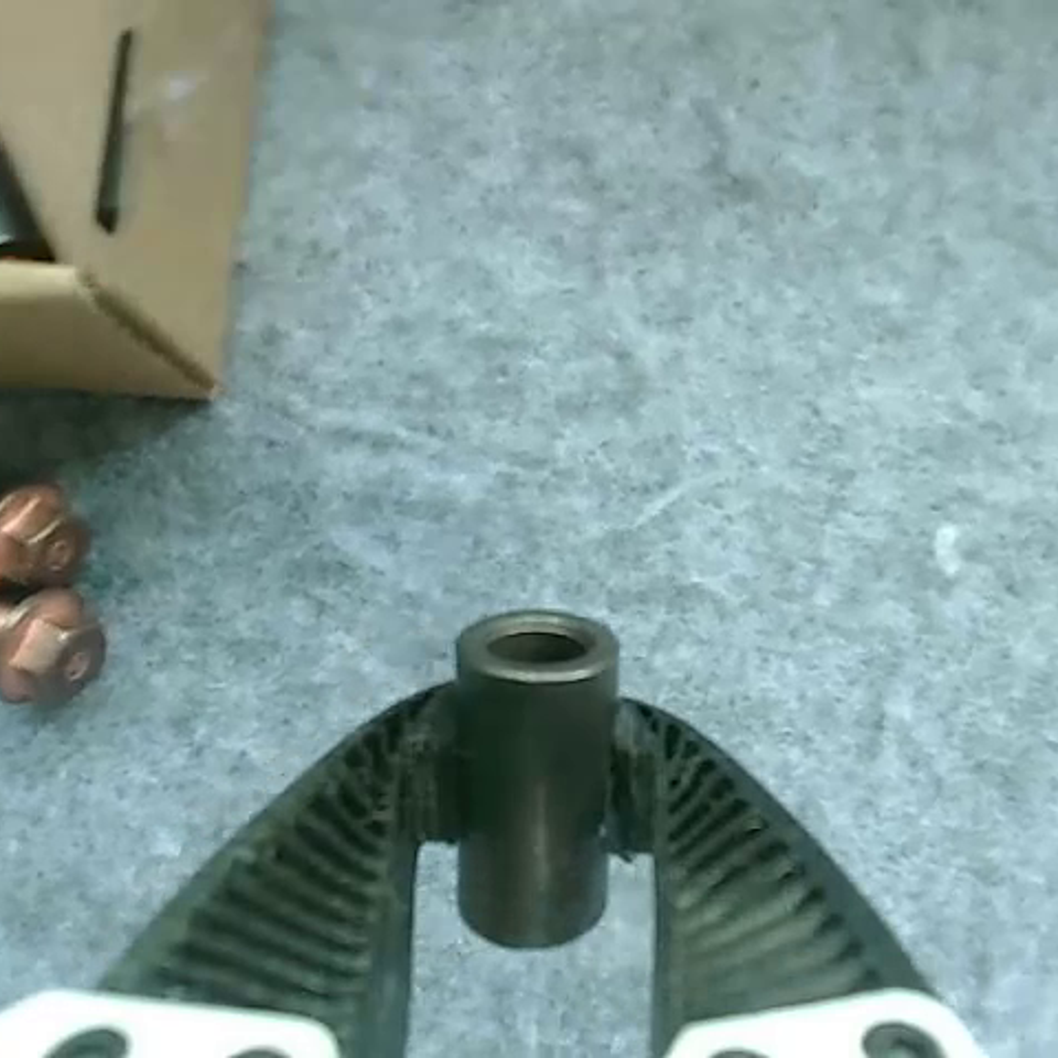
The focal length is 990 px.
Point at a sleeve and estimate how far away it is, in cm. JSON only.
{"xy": [536, 794], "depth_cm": 10.4}
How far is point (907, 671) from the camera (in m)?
0.18
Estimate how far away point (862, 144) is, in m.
0.19
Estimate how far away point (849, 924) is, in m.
0.09
